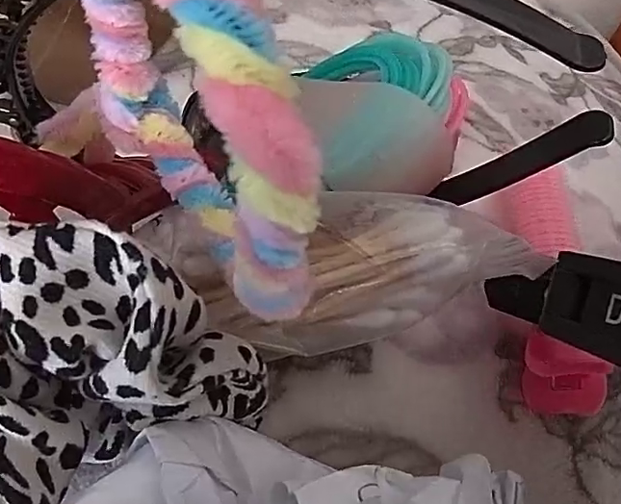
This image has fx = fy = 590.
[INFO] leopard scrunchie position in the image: 64,369
